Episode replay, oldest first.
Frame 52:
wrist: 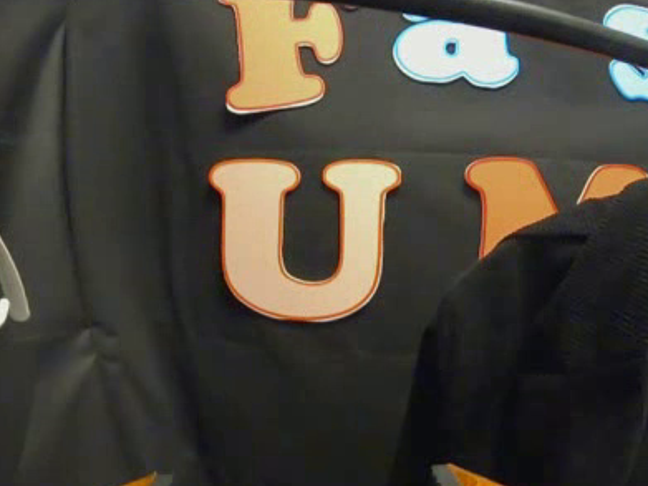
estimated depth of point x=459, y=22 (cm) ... 22.0
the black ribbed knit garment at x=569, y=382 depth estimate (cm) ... 29.4
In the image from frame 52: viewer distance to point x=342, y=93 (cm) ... 94.1
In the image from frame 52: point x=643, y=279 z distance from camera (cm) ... 26.0
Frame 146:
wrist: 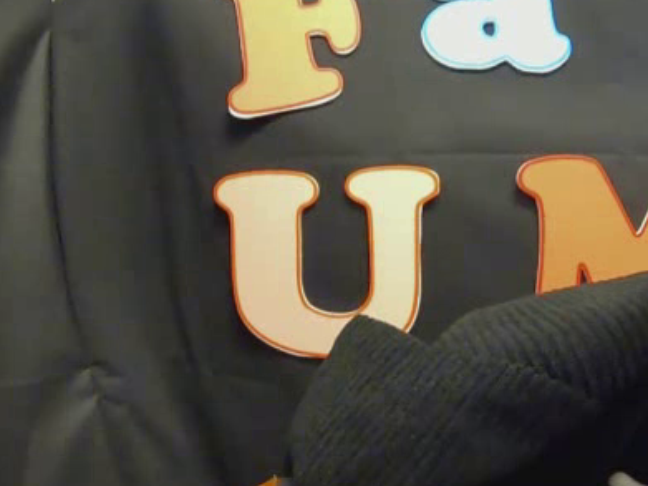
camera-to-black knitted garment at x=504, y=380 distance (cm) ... 12.3
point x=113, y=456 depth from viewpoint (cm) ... 77.7
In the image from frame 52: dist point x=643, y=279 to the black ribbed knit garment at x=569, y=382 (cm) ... 8.6
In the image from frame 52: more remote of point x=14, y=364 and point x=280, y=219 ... point x=280, y=219
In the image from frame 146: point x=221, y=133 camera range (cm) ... 82.8
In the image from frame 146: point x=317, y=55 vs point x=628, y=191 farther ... point x=317, y=55
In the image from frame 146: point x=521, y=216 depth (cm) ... 73.1
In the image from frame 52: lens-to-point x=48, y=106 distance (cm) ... 89.6
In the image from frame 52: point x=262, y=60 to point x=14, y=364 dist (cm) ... 76.7
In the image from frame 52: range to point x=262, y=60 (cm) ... 95.2
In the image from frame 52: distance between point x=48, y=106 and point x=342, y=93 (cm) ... 56.7
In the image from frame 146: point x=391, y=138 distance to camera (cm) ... 77.4
